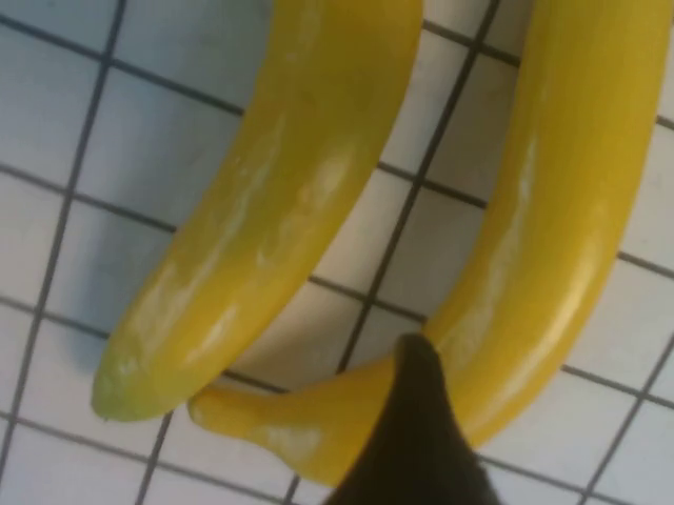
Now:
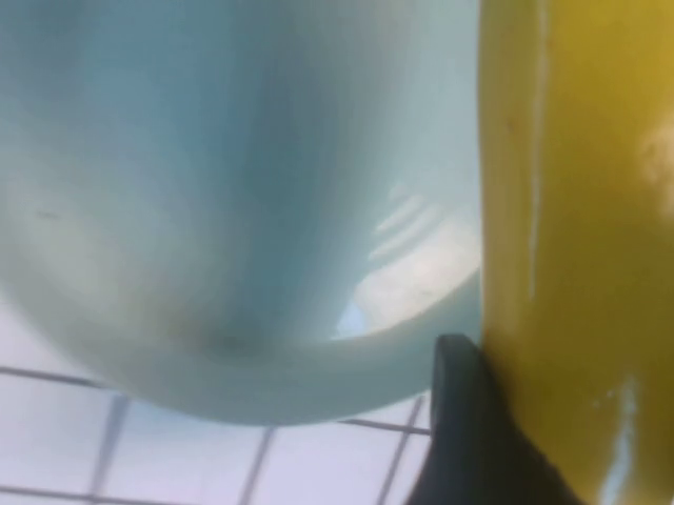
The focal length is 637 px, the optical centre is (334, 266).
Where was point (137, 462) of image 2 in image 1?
out of view
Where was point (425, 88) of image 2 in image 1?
out of view
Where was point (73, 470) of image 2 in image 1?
out of view
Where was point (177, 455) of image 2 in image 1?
out of view
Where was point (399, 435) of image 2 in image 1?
out of view
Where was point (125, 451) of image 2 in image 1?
out of view
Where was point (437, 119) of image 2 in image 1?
out of view
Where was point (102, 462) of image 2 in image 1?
out of view
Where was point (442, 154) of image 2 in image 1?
out of view
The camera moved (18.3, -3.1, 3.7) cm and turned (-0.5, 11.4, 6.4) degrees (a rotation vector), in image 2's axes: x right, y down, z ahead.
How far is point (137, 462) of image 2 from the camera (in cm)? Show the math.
Match in image 1: out of view, so can't triangulate
Depth by eye ≈ 21.3 cm
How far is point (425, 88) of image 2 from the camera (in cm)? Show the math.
Match in image 1: out of view, so can't triangulate
Depth by eye ≈ 20.1 cm
